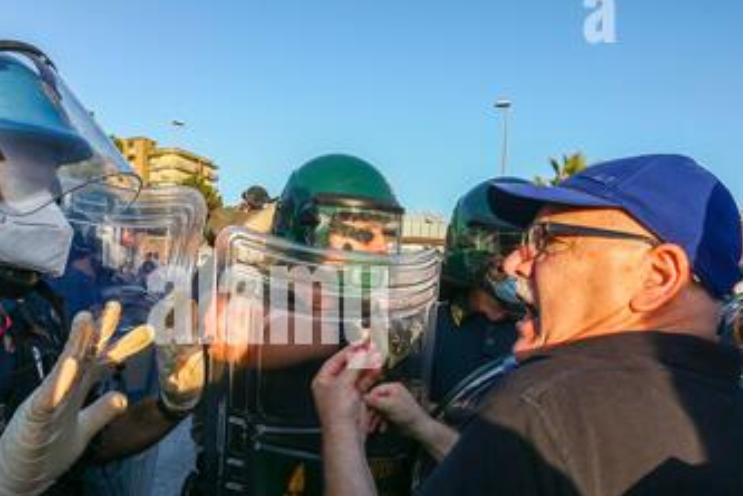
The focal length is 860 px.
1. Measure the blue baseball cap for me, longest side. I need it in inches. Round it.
10
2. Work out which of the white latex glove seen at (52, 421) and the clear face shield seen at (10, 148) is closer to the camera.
white latex glove
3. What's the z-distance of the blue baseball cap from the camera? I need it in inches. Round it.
33
